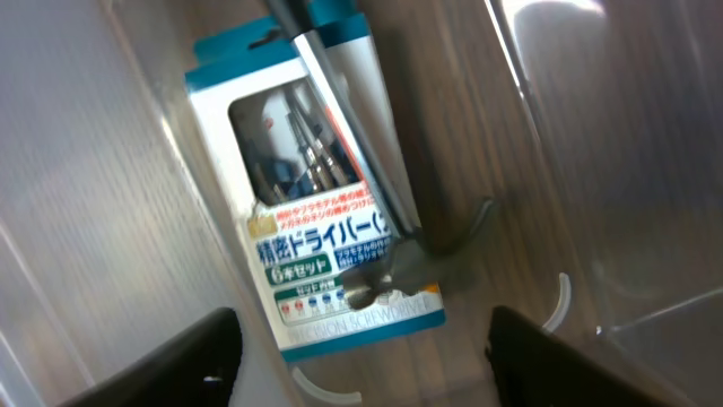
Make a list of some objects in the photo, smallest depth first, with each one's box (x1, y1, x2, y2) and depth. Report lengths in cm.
- precision screwdriver set package: [186, 0, 445, 362], 15.1 cm
- metal claw hammer: [265, 0, 494, 310], 15.3 cm
- clear plastic bin: [489, 0, 723, 406], 16.1 cm
- clear plastic bin: [107, 0, 564, 406], 18.9 cm

